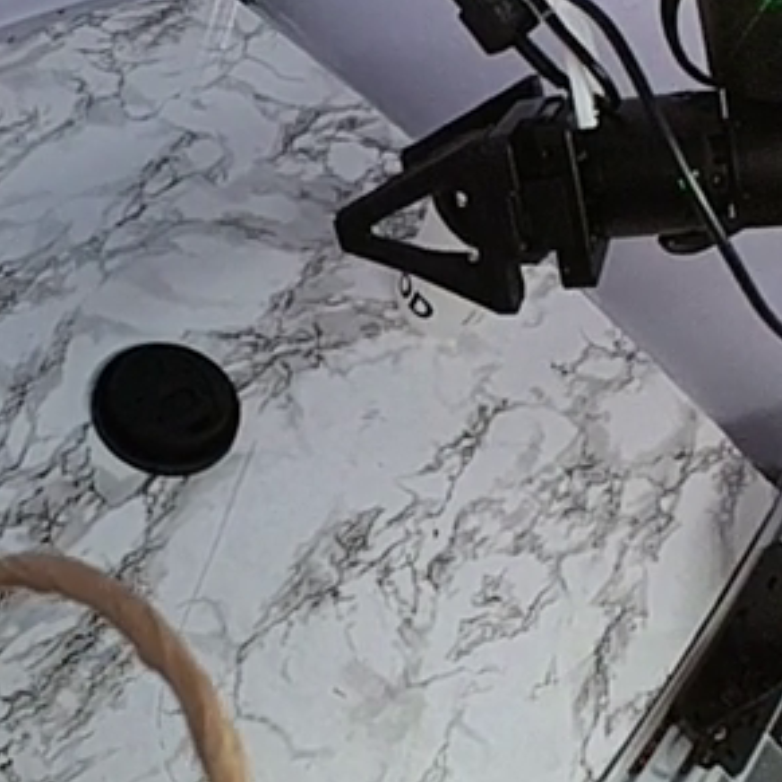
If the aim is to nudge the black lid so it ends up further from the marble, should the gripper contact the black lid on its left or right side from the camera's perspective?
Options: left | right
right
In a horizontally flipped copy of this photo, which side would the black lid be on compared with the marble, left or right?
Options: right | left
right
